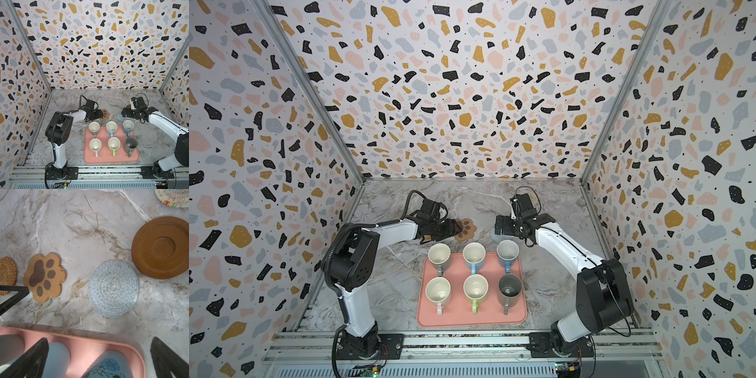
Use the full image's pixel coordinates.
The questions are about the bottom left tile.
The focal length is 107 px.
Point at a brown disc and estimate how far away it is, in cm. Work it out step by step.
Location: (165, 247)
Edge pixels: (165, 216), (165, 278)
Size in the image = 278 - 216 = 62 px
Real size: about 10.8 cm
Depth = focal length * real size / size in the image = 107 * 10.8 / 62 = 18.6 cm
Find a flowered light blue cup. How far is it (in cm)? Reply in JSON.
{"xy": [107, 365], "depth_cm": 13.4}
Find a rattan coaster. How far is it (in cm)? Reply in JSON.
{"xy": [3, 275], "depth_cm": 30.8}
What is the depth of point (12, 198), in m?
0.34
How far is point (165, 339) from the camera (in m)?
0.19
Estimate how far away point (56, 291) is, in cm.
25.2
